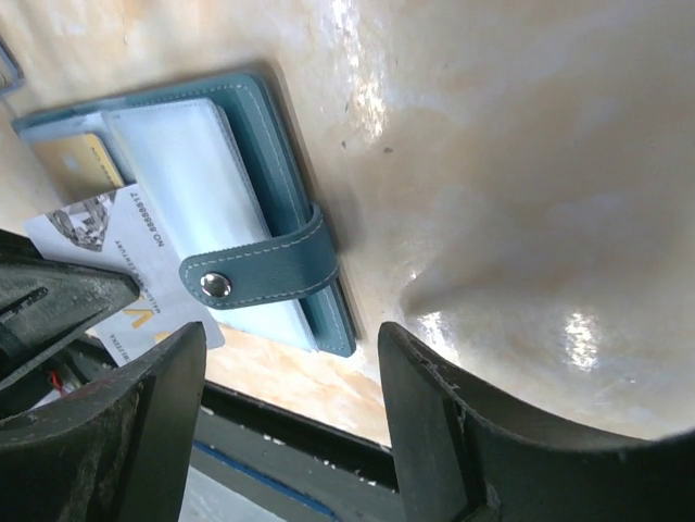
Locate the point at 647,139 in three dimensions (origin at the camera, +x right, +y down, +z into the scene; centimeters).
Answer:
(5.4, -2.2, 8.9)

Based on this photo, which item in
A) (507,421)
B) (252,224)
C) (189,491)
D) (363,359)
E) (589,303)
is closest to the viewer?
(507,421)

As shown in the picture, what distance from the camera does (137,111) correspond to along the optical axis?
0.141 meters

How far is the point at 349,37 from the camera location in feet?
0.345

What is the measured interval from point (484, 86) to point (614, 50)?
2.2 centimetres

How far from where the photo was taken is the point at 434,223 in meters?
0.124

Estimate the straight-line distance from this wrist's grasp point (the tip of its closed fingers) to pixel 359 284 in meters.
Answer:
0.026

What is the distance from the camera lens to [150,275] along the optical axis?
19.2 centimetres

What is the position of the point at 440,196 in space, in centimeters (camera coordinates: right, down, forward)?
(2.3, -1.6, 11.9)

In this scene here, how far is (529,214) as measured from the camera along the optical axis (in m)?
0.110

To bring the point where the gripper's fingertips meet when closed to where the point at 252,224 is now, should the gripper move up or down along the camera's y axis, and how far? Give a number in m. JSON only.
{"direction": "up", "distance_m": 0.033}

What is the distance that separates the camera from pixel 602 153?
0.310 feet

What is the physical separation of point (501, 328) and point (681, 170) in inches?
2.36

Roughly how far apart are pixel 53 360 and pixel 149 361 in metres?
0.460

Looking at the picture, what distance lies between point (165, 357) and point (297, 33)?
82 millimetres

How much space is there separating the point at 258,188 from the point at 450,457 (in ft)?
0.293

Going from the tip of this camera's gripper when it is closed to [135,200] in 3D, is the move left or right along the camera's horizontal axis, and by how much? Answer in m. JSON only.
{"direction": "left", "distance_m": 0.064}

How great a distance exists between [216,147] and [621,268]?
10.5 cm

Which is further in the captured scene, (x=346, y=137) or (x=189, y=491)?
(x=189, y=491)

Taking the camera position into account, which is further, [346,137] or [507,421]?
[346,137]

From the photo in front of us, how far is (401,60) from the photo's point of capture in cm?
10.2

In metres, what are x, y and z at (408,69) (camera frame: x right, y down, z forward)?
(0.013, -0.041, 0.103)

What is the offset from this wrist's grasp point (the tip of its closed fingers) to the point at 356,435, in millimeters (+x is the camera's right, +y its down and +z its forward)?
(22, 60, 74)

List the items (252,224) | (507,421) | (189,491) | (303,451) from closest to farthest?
(507,421), (252,224), (303,451), (189,491)

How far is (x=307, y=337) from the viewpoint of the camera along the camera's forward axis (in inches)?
6.61

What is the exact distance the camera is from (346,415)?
8.48 inches

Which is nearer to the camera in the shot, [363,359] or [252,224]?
[252,224]
